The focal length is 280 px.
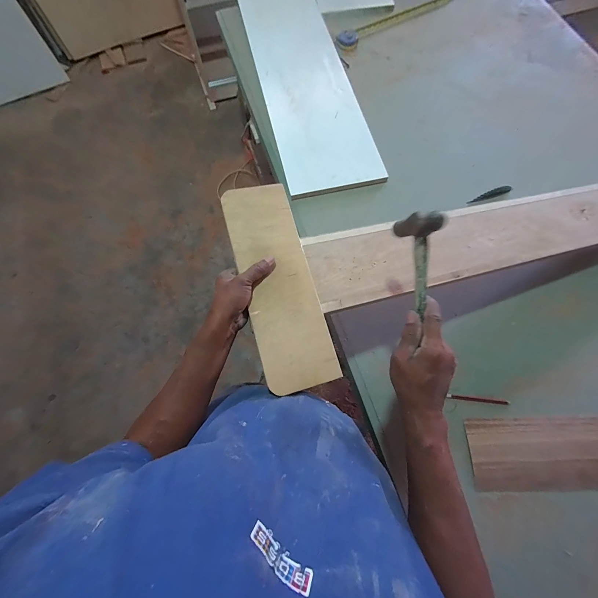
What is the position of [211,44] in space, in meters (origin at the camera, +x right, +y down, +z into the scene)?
(-0.615, -1.795, 1.949)

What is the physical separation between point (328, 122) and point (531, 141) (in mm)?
633

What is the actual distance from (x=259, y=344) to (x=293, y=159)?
0.630 meters

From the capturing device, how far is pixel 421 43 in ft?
3.386

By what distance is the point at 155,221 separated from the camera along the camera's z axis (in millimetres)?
1811

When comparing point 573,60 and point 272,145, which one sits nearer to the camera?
point 272,145

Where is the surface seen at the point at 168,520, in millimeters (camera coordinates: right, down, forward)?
(-89, 152, 190)

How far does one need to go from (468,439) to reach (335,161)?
78.1cm

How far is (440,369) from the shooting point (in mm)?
346

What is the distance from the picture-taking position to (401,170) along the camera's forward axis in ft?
2.755

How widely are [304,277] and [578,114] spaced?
113.3 cm

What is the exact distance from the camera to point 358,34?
1.044m

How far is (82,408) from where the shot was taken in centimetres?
149.9

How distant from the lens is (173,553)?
17.3 cm

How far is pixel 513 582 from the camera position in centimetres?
55.9

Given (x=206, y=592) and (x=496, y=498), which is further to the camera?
(x=496, y=498)

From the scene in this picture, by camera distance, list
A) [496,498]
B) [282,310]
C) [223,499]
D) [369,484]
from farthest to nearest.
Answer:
[496,498], [282,310], [369,484], [223,499]

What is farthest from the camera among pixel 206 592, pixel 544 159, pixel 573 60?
pixel 573 60

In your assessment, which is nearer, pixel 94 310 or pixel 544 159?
pixel 544 159

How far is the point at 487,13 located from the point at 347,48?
2.012 ft

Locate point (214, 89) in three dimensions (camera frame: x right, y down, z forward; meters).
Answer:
(-0.676, -1.672, 2.207)

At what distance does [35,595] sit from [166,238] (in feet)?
6.034

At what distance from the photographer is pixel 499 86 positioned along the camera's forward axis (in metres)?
0.928
